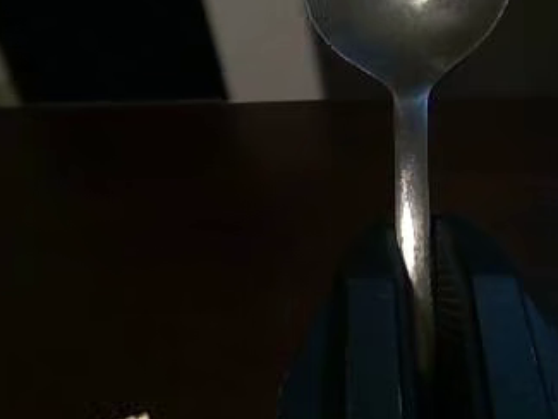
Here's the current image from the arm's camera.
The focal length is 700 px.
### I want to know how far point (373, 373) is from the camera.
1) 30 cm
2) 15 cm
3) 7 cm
3

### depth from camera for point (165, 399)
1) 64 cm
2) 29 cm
2

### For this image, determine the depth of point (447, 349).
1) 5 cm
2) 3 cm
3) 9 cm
3

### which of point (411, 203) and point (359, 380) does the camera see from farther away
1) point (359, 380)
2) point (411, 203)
2

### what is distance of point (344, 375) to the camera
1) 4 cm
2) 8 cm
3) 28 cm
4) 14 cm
2

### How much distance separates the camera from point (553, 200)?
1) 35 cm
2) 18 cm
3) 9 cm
1

